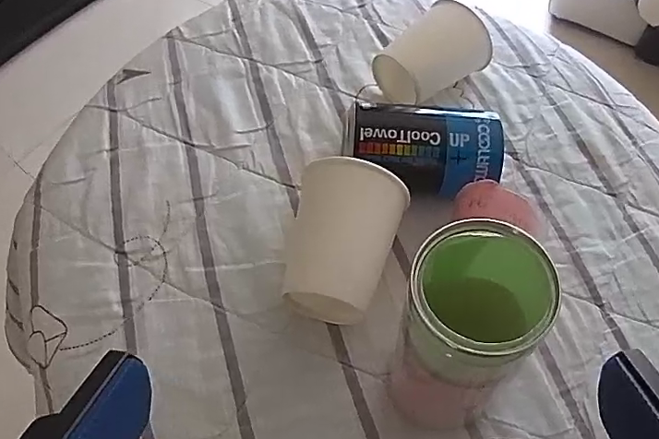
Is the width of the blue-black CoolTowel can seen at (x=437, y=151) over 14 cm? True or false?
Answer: False.
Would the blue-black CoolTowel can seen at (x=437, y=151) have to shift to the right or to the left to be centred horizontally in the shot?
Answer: Left.
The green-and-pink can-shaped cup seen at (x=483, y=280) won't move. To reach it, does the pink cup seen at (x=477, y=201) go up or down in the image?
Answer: Down.
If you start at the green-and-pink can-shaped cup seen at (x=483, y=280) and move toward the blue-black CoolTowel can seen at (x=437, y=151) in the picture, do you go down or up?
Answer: Up.
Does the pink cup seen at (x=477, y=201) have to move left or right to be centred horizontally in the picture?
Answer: Left.
